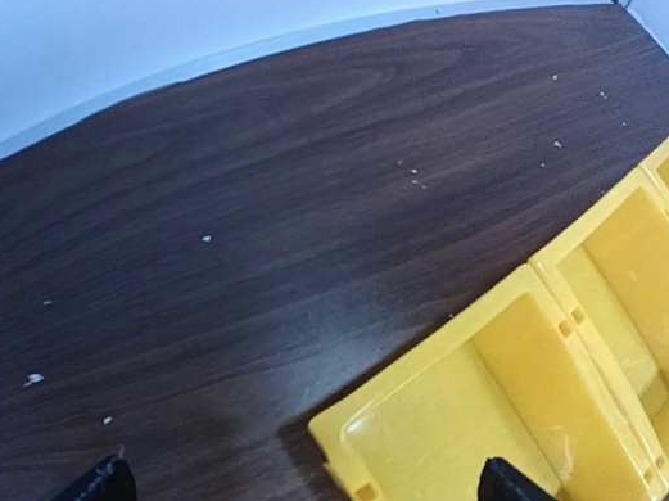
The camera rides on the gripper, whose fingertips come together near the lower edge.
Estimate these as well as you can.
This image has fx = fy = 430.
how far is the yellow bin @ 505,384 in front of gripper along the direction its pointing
Approximately 11.3 centimeters.

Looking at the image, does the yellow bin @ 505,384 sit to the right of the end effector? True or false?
True.

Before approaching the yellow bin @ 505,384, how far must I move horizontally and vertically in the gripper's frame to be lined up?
Right 11.5 centimeters, down 6.8 centimeters.

